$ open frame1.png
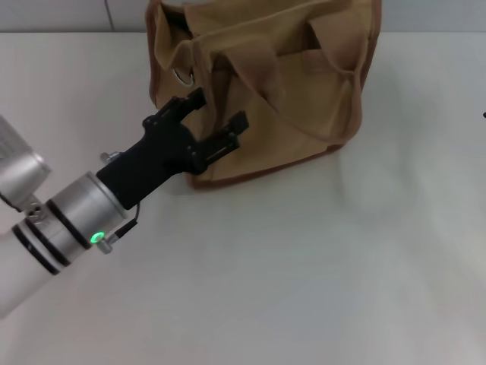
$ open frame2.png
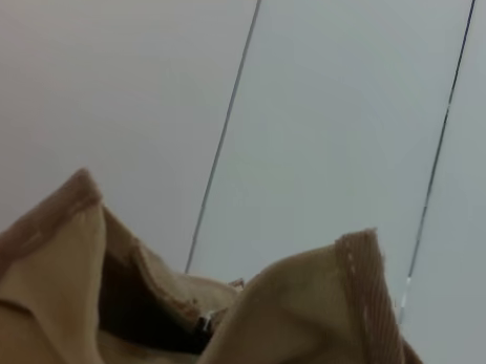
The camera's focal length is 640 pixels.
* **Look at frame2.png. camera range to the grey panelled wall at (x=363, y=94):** 73.3 cm.
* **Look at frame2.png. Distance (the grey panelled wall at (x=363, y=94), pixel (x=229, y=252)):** 26.0 cm.
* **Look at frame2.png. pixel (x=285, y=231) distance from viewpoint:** 65.8 cm.
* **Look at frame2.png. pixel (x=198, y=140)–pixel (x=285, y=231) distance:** 16.3 cm.
